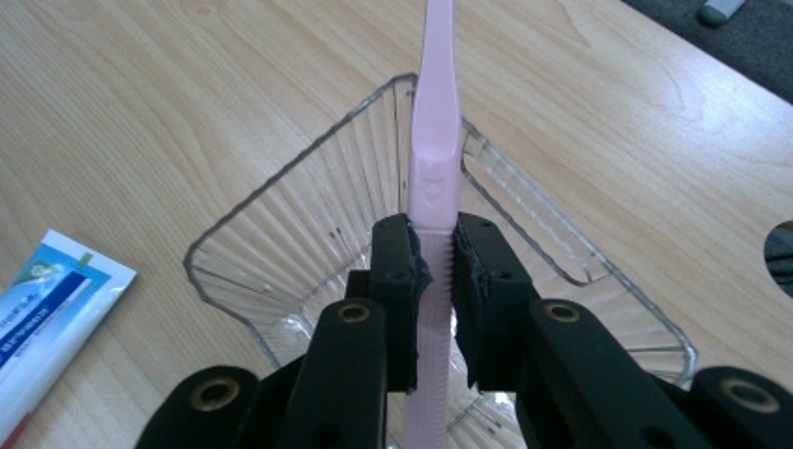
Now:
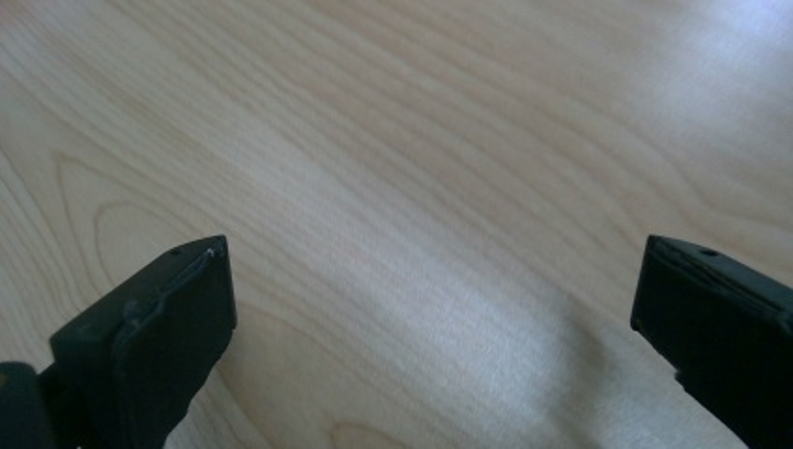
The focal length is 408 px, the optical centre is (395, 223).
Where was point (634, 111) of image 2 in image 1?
out of view
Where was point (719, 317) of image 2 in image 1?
on the gripper
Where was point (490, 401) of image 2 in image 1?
out of view
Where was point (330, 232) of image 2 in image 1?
out of view
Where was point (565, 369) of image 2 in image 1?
out of view
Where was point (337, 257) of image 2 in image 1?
out of view
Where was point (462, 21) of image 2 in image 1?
out of view
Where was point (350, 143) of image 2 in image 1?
out of view
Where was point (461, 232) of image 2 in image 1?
out of view
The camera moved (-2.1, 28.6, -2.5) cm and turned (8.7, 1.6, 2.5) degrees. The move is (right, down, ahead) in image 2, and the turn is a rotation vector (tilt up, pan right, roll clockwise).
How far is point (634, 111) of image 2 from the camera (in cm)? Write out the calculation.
Match in image 1: out of view, so can't triangulate
Depth by eye ~ 14.4 cm
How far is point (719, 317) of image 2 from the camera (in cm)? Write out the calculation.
Match in image 1: it moves with the camera, so can't triangulate
Depth by eye ~ 6.5 cm
